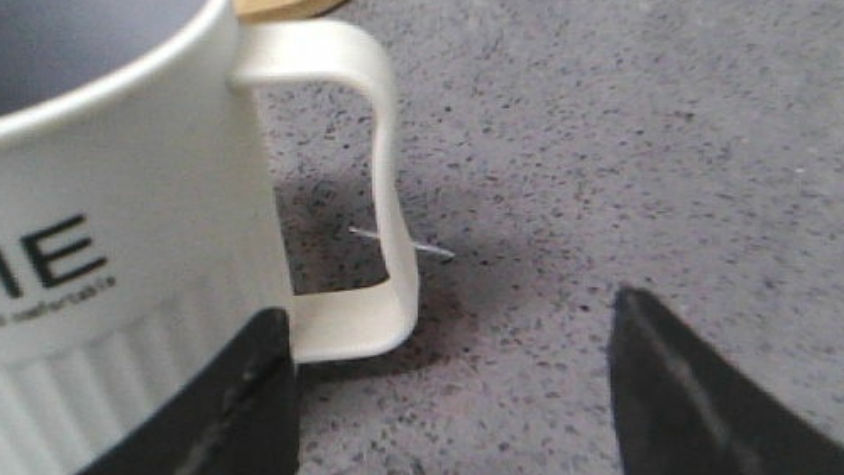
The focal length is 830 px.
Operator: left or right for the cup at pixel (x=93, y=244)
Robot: left
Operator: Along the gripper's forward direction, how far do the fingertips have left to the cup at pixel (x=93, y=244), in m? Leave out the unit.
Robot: 0.012
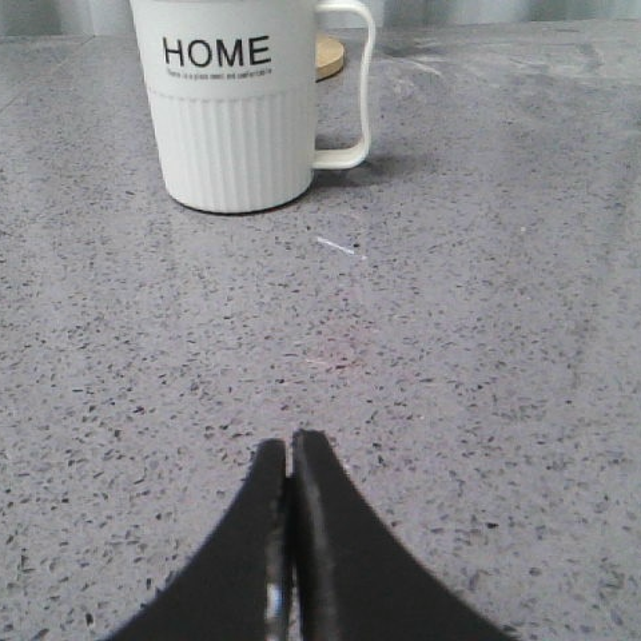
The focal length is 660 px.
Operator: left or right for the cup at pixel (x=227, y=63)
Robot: left
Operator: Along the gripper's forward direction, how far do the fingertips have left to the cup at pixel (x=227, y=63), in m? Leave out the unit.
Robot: 0.191
